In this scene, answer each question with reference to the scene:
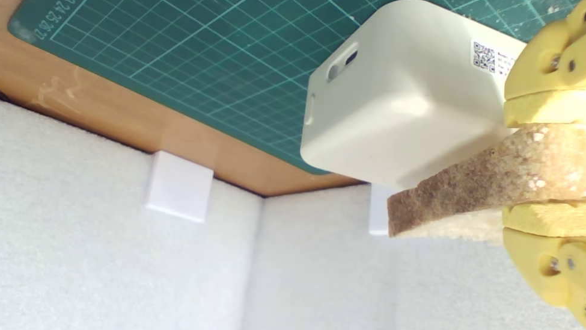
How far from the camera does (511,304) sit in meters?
0.358

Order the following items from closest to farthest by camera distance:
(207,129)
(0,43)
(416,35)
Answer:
(416,35)
(0,43)
(207,129)

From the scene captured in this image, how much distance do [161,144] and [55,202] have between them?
0.376 ft

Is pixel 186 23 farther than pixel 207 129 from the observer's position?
No

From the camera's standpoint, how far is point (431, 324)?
39.1 centimetres

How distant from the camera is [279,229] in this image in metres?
0.534

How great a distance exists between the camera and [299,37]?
27.0cm

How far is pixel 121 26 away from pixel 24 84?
0.155 m

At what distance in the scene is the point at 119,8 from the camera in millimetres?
264

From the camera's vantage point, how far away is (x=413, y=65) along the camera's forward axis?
21.8cm

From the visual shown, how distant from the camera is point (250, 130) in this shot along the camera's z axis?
0.400 metres

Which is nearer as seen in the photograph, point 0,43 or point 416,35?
point 416,35

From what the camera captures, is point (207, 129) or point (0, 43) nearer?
point (0, 43)

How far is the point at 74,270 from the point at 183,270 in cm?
11.2

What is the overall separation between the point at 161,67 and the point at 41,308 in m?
0.244

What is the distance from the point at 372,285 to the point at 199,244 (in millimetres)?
193

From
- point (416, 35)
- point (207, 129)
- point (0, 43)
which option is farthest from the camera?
point (207, 129)

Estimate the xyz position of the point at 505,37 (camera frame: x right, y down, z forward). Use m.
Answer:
(0.112, -0.067, 0.247)

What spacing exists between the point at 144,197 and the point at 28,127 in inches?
5.03

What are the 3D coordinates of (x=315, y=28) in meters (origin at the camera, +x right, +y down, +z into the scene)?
(0.013, -0.078, 0.259)

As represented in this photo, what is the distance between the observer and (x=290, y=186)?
531mm

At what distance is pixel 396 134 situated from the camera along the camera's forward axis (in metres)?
0.241

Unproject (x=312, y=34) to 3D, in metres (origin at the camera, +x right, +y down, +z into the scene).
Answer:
(0.012, -0.076, 0.266)
